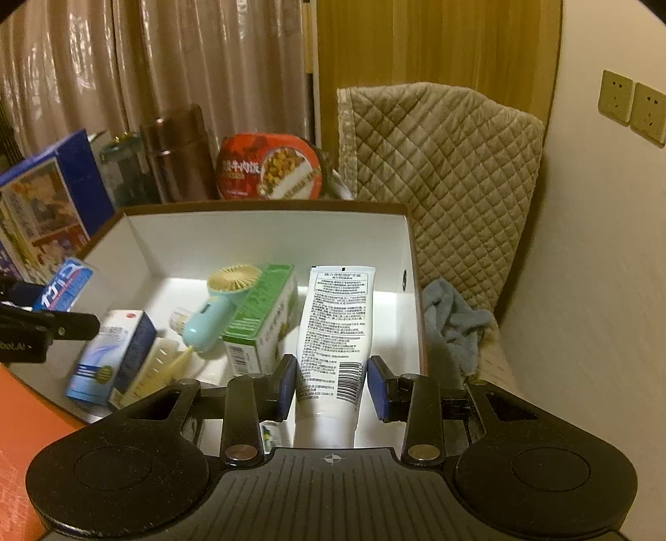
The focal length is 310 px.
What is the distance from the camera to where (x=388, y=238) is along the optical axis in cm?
30.3

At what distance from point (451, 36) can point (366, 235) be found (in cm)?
44.3

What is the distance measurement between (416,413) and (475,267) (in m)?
0.652

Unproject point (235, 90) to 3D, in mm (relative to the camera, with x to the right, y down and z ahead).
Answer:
(-411, -847, 1099)

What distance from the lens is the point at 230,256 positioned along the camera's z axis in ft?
1.138

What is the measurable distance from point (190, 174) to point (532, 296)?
788 mm

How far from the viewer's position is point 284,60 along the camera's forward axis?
1075 mm

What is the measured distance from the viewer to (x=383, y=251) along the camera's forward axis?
0.315 meters

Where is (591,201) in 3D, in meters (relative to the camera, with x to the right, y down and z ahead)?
(0.503, -0.168, 0.430)

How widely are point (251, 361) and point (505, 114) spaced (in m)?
0.578

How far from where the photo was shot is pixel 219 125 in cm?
119.7

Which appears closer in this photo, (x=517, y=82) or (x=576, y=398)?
(x=517, y=82)

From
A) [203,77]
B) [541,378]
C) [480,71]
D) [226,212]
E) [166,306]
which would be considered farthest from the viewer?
[203,77]

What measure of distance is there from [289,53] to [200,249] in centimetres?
117.4

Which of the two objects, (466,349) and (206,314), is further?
(466,349)

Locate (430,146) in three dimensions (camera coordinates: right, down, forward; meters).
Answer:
(0.172, -0.246, 0.484)

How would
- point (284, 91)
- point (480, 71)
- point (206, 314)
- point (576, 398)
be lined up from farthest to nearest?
point (284, 91)
point (576, 398)
point (480, 71)
point (206, 314)

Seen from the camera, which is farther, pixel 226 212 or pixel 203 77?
pixel 203 77

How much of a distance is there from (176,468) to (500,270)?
2.410 ft

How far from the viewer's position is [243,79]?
3.441ft

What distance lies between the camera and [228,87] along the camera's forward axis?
1.096 m

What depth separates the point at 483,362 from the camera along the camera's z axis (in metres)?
0.639

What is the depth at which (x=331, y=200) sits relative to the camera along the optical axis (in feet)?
0.946
